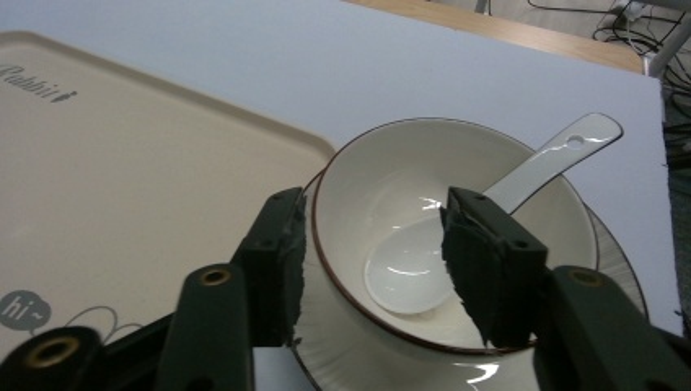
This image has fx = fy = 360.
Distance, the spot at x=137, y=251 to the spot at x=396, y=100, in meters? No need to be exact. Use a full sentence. The 3D distance between the spot at x=137, y=251 and the spot at x=396, y=100 comes to 0.23 m.
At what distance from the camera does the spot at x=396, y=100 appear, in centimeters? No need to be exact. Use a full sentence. The estimated depth of the spot at x=396, y=100 from the camera is 31 cm.
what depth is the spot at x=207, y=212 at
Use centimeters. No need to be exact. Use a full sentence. The distance from the camera to the spot at x=207, y=212 is 23 cm.
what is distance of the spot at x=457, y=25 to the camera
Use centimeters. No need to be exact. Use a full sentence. The estimated depth of the spot at x=457, y=25 from the camera is 43 cm.
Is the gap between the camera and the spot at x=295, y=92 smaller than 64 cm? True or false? true
